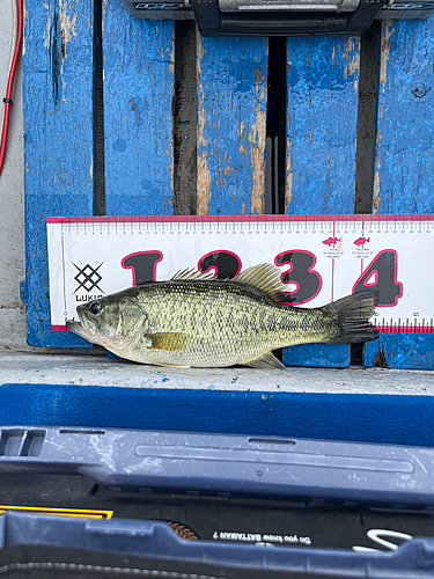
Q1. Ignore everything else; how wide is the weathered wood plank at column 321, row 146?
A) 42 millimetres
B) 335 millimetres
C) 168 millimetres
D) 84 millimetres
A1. D

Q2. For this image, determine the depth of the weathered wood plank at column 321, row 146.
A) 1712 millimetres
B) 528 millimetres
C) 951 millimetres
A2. B

